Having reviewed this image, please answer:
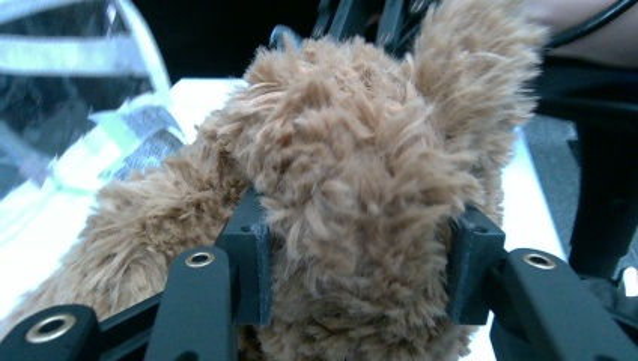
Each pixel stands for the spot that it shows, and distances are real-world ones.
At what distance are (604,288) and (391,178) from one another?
39.8cm

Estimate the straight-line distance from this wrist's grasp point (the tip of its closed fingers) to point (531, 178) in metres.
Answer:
0.264

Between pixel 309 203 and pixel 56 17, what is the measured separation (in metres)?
0.261

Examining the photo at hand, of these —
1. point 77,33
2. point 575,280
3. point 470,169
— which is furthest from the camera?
point 77,33

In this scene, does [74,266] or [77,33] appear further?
[77,33]

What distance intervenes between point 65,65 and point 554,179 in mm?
1362

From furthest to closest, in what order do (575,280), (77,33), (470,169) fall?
1. (77,33)
2. (470,169)
3. (575,280)

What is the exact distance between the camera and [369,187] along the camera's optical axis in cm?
7.8

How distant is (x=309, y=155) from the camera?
0.080 m

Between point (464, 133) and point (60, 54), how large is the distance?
299 millimetres

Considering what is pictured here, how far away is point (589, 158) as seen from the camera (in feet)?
1.184

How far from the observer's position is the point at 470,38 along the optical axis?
93mm

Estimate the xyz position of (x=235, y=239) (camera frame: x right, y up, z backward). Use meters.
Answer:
(-0.019, -0.013, -0.074)

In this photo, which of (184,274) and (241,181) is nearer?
(184,274)

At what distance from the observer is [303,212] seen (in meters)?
0.080

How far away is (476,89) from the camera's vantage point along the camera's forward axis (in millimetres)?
87

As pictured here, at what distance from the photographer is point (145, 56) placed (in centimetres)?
21.6

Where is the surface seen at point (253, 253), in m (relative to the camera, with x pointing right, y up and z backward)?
(-0.015, -0.016, -0.074)

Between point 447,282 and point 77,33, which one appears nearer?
point 447,282

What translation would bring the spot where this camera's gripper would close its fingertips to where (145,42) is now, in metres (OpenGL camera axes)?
(-0.124, 0.098, -0.099)

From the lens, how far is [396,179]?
7.8 cm

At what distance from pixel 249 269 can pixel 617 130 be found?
1.292ft

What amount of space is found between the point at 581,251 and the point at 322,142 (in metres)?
0.509

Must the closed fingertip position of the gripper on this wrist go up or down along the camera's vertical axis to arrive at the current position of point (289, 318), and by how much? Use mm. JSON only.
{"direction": "down", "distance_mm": 28}

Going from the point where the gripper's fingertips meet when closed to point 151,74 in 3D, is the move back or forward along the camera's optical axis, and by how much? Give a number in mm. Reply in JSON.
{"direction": "forward", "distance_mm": 108}

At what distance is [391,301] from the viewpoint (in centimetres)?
8.1

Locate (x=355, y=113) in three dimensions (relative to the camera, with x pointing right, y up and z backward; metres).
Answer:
(0.009, 0.017, -0.082)
